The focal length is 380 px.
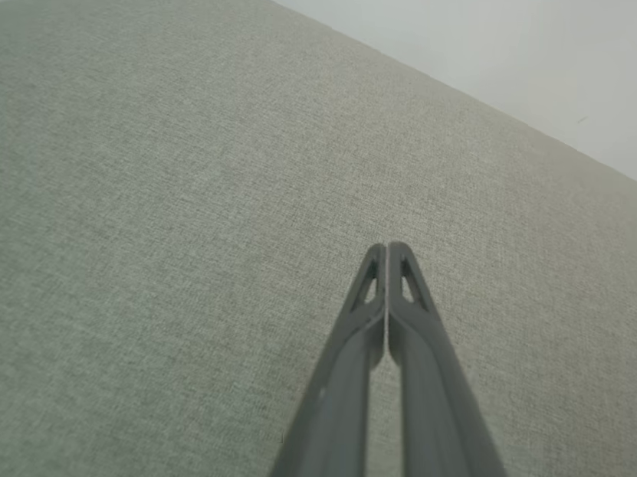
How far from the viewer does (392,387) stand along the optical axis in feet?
0.53

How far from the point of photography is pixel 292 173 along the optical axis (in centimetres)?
22.4

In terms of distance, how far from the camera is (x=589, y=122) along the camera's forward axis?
54.7 cm

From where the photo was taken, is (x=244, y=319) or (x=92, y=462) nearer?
(x=92, y=462)

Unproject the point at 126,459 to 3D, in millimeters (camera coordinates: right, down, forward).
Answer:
(-64, 74, 131)

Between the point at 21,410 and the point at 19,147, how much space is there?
12.8 centimetres

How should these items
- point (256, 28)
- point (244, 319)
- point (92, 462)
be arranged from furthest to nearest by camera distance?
1. point (256, 28)
2. point (244, 319)
3. point (92, 462)

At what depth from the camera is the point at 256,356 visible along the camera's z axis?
0.16 meters

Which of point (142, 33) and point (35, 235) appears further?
point (142, 33)

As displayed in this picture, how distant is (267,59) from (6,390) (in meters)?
0.27

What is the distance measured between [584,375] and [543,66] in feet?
1.74

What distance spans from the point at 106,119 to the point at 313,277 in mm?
147

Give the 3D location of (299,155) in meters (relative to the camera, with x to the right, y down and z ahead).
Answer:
(-0.011, -0.051, 0.236)

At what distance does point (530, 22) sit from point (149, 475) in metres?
0.66

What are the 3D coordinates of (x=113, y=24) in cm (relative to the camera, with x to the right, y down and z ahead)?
(-15.1, -16.0, 29.8)

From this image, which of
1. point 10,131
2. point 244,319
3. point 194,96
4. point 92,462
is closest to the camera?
point 92,462

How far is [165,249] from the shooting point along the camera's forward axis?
0.590 ft

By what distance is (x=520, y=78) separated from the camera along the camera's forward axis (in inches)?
21.57

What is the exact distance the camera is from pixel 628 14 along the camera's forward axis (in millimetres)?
451

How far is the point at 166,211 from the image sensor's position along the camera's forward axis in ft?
0.63

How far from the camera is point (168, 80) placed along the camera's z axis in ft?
0.85

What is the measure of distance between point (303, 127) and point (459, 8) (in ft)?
1.43

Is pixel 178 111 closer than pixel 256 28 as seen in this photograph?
Yes
